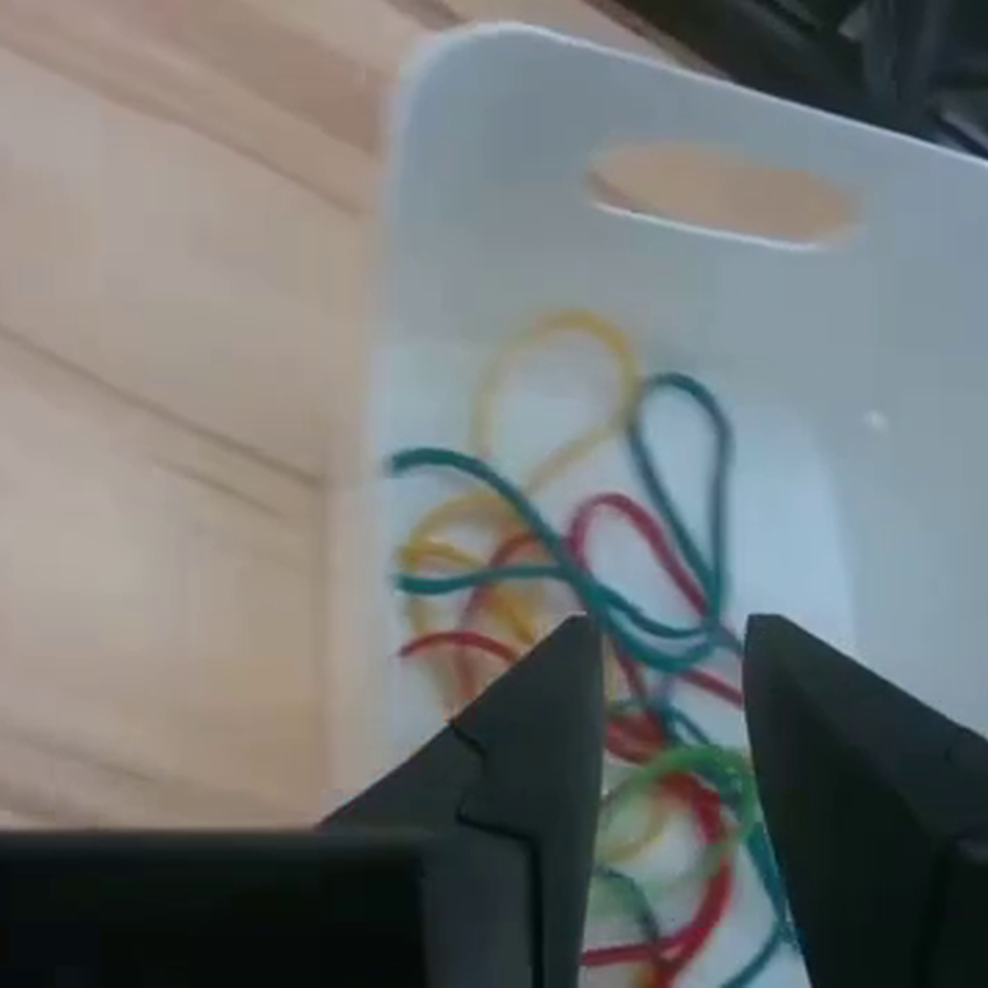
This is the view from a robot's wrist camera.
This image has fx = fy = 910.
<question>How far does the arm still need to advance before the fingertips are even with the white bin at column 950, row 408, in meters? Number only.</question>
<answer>0.102</answer>
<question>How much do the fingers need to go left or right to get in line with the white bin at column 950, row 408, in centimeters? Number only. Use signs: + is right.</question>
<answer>+7.1</answer>
